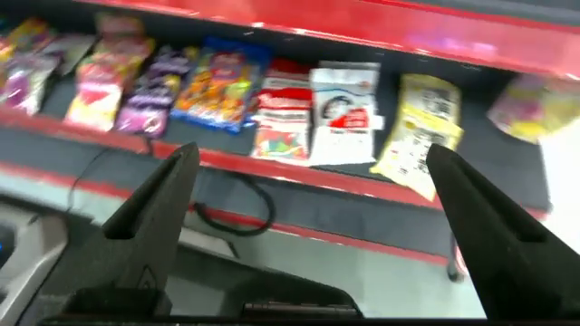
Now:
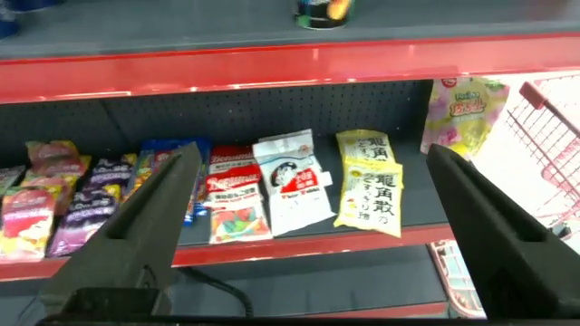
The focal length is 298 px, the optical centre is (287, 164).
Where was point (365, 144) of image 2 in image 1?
[430, 95]
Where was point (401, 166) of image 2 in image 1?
[459, 129]
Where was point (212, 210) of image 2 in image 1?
[259, 126]
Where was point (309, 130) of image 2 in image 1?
[376, 65]
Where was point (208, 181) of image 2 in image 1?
[261, 96]
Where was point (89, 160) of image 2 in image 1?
[154, 44]
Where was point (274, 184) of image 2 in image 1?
[323, 115]
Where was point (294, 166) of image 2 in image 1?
[349, 101]
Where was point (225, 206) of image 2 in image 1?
[271, 125]
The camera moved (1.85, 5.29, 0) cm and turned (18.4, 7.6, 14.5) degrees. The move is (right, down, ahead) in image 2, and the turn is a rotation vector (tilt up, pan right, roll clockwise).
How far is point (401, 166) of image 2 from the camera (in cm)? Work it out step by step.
In image 1: (459, 129)
Lens distortion: small
Without the rotation = (459, 129) rotated by (-18.4, -7.6, -14.5) degrees = (408, 189)
Disparity in y = 189 - 166 = 23 px
Pixels from centre = 189 - 164 = 25 px
Depth = (focal length * move down - pixels from centre * move ahead) / disparity = (298 * 5.29 - 25 * 0) / 23 = (1576.42 - 0) / 23 = 1576.42 / 23 = 68.5 cm
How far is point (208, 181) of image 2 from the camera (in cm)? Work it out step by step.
In image 1: (261, 96)
Lens distortion: small
Without the rotation = (261, 96) rotated by (-18.4, -7.6, -14.5) degrees = (217, 205)
Disparity in y = 205 - 181 = 24 px
Pixels from centre = 205 - 164 = 41 px
Depth = (focal length * move down - pixels from centre * move ahead) / disparity = (298 * 5.29 - 41 * 0) / 24 = (1576.42 - 0) / 24 = 1576.42 / 24 = 65.7 cm
